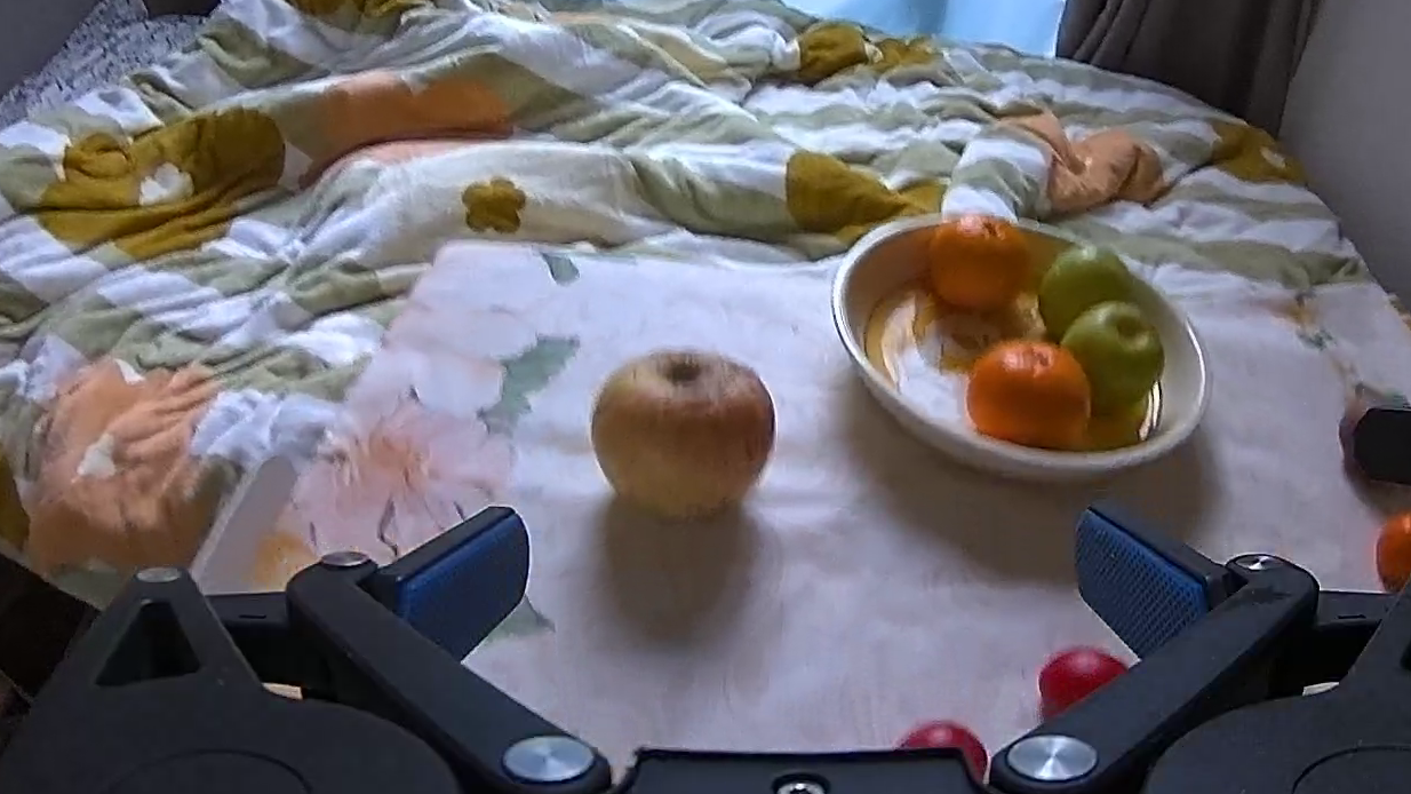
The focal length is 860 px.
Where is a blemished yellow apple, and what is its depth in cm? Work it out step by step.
Location: (682, 427)
Edges: (591, 434), (774, 434)
Size in pixels = 774 - 591 = 183 px
True size ≈ 7.0 cm
Distance from the camera = focal length × true size / size in pixels = 860 × 7.0 / 183 = 32.9 cm
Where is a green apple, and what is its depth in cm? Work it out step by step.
Location: (1114, 339)
Edges: (1094, 307), (1139, 400)
Size in pixels = √((1139 - 1094)² + (400 - 307)²) = 103 px
True size ≈ 5.0 cm
Distance from the camera = focal length × true size / size in pixels = 860 × 5.0 / 103 = 41.7 cm
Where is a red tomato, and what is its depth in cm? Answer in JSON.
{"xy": [1075, 674], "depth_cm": 27.5}
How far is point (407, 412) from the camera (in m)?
0.37
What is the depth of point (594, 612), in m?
0.30
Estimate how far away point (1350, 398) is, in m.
0.45
